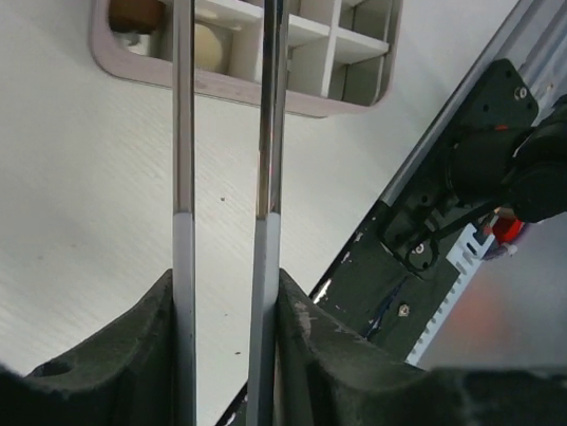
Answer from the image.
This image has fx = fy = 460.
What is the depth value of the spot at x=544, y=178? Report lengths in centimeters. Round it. 30 centimeters
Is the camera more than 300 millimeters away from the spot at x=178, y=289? no
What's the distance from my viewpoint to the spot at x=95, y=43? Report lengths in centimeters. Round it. 25 centimeters
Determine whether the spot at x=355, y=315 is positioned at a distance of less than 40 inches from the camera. yes
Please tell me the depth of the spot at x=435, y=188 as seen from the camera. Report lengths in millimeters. 393 millimeters
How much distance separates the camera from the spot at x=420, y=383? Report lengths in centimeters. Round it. 4 centimeters
